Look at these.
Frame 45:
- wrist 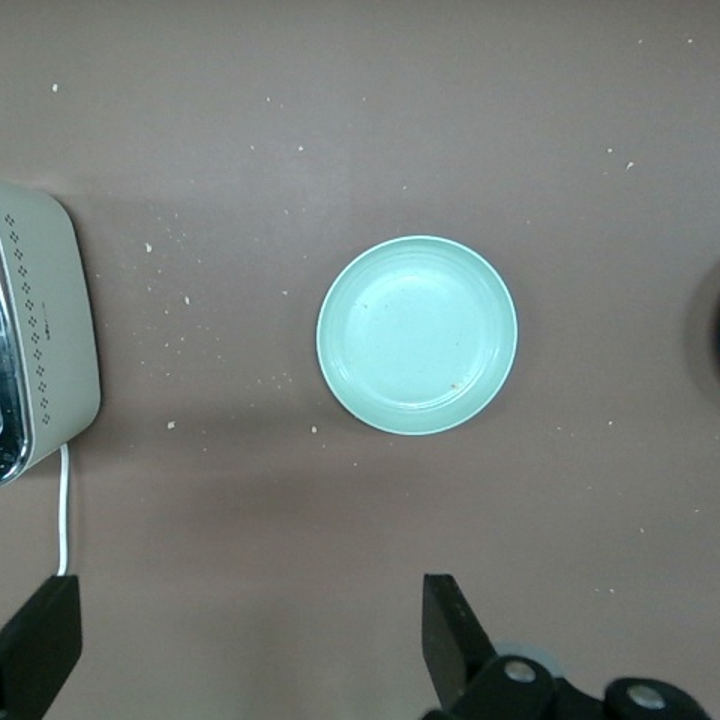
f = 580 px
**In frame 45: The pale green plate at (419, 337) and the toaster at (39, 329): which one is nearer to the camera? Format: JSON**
{"estimate": "toaster"}

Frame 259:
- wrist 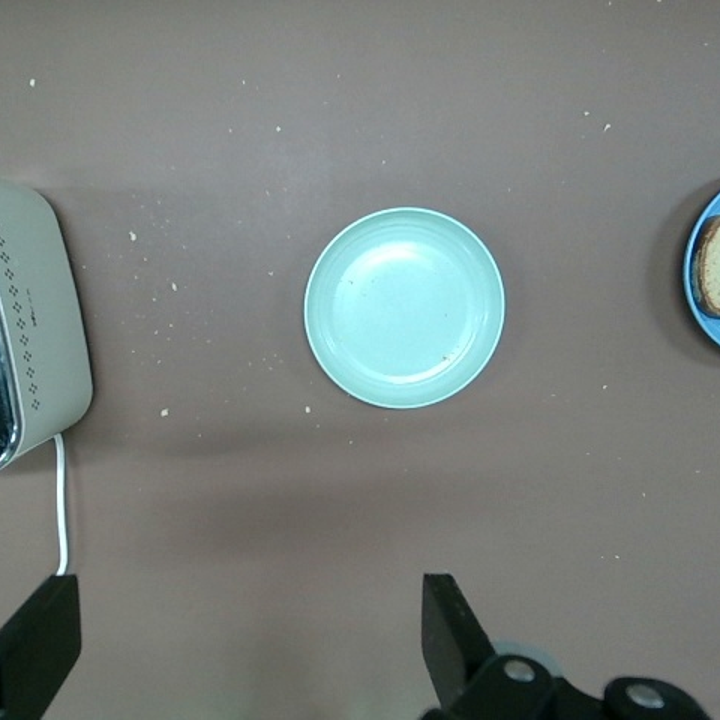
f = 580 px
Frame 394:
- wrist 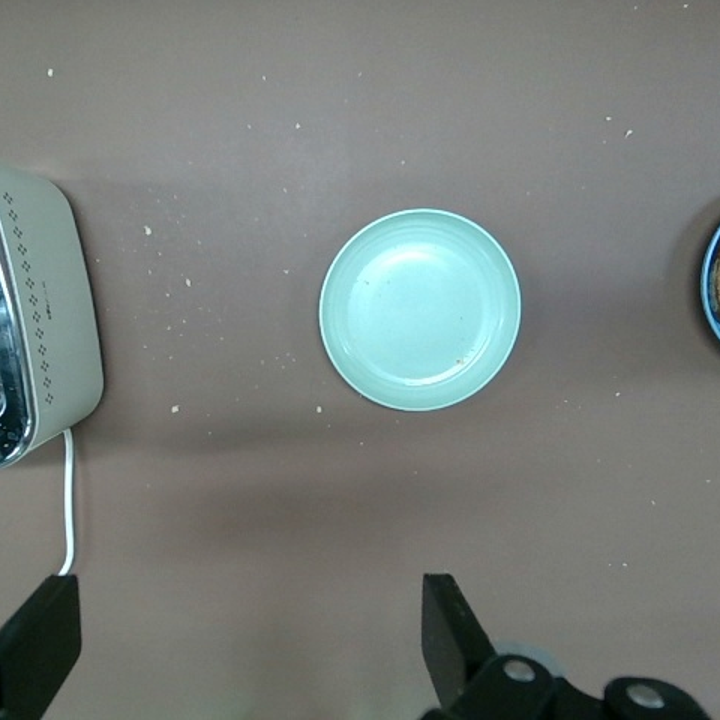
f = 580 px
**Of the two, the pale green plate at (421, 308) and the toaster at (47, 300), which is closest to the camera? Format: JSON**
{"estimate": "toaster"}

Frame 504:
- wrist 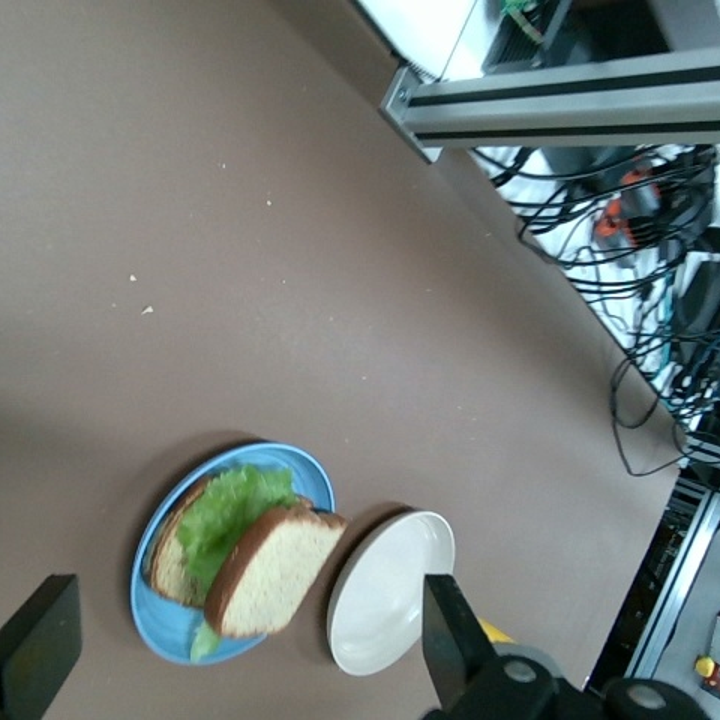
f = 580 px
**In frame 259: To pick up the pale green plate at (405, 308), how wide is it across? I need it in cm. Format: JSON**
{"estimate_cm": 19.9}

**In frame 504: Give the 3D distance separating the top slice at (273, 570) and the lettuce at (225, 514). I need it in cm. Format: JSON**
{"estimate_cm": 6.0}

